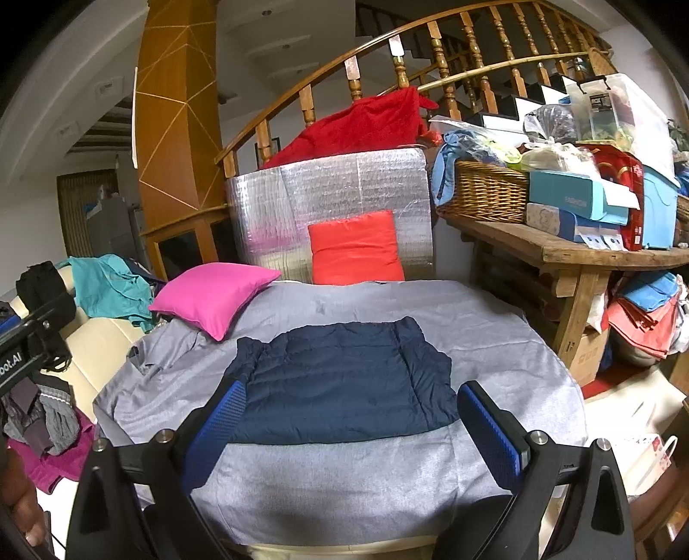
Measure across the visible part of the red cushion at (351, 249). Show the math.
True span: about 39.1 cm
Opposite edges: (312, 253), (397, 245)
Apparent span = sqrt((397 - 312)^2 + (253 - 245)^2) = 85 px
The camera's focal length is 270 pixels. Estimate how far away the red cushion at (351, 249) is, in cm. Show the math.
Distance = focal length * true span / apparent span = 270 * 39.1 / 85 = 124.2 cm
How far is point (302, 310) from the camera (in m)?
0.93
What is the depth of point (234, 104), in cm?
307.9
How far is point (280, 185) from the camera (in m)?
1.17
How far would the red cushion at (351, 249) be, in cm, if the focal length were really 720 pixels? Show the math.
Distance = focal length * true span / apparent span = 720 * 39.1 / 85 = 331.2 cm
